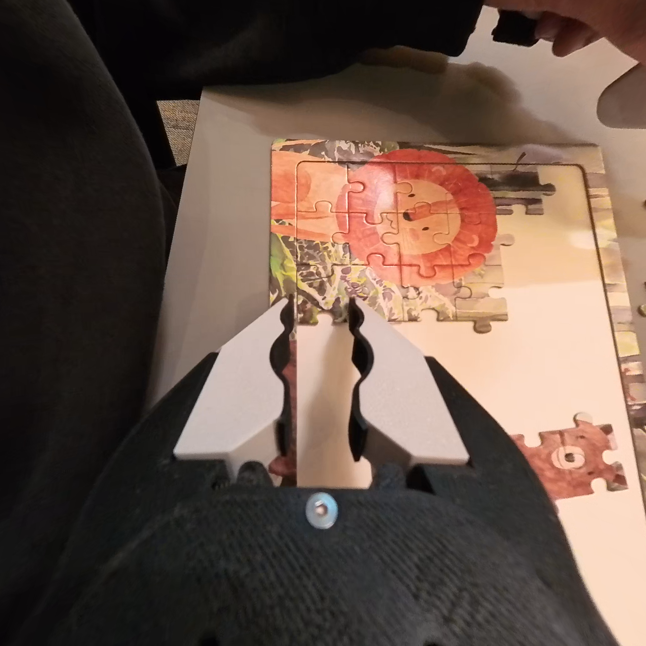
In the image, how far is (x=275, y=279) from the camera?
0.160 m

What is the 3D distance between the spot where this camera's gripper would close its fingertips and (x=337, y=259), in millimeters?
28

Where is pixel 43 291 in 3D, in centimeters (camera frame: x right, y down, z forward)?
(-11.1, -1.3, 10.8)

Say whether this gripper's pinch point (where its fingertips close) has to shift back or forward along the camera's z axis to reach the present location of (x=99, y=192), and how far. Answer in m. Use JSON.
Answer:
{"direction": "back", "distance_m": 0.031}

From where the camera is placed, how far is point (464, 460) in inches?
2.45

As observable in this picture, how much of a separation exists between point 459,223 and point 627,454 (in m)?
0.160

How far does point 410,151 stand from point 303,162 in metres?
0.070

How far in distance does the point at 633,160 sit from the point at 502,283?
13.0cm

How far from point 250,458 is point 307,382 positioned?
0.086 metres

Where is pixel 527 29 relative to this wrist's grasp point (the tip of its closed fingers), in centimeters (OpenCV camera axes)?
(11.8, -15.5, 0.3)

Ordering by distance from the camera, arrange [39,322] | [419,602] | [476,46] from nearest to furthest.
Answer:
1. [419,602]
2. [39,322]
3. [476,46]

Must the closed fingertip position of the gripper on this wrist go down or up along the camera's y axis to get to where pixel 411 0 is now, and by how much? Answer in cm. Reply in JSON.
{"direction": "up", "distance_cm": 15.2}

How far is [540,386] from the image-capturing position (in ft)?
0.510

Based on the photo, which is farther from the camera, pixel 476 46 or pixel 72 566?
pixel 476 46

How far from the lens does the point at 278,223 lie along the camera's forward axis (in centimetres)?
16.6

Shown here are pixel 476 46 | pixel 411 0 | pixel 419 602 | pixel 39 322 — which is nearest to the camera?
pixel 419 602

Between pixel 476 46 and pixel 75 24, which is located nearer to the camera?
pixel 75 24

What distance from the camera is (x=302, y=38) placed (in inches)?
6.13

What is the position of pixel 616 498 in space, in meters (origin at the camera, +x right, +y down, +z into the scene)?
(0.159, 0.095, 0.147)

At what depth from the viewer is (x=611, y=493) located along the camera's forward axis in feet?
0.483

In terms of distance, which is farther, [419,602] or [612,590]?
[612,590]

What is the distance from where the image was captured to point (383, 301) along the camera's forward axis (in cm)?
16.0

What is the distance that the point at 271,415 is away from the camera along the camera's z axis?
0.236 ft

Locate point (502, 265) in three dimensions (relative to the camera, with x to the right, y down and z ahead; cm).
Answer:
(11.0, -3.6, 16.7)

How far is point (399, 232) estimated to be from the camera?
0.167 meters

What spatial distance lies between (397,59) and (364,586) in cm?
26.9

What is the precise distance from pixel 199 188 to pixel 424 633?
20.2cm
